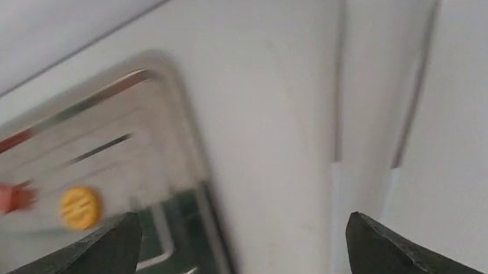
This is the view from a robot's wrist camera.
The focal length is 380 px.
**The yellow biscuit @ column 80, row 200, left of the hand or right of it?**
left

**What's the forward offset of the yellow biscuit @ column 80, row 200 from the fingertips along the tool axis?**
14.5 cm

